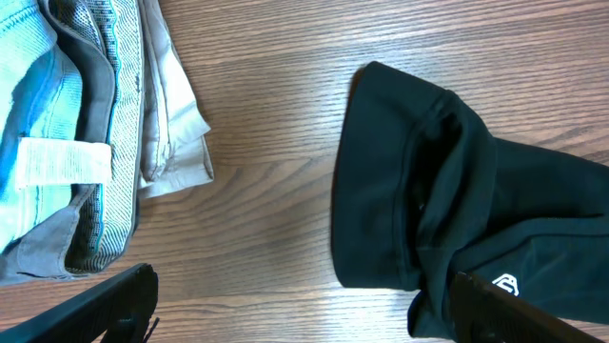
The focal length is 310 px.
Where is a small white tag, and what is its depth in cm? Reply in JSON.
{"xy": [55, 161], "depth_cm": 18.1}
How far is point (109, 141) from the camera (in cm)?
20.9
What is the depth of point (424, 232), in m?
0.232
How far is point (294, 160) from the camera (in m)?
0.273
